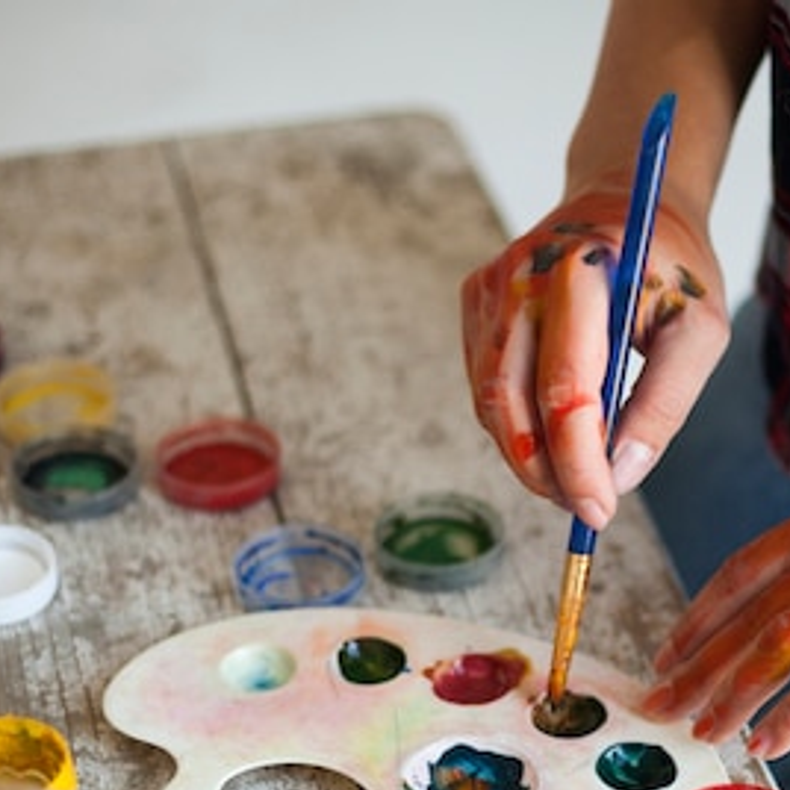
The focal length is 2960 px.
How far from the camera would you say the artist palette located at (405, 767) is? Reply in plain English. Its depth is about 96.2 centimeters.
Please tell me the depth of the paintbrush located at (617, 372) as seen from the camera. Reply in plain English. I'd say 99.8 centimeters.
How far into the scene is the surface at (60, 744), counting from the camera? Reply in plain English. Maybe 94.4 centimeters.
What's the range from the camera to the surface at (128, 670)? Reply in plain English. Approximately 99.4 centimeters.
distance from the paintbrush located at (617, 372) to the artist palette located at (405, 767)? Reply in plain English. They're about 15.2 centimeters apart.
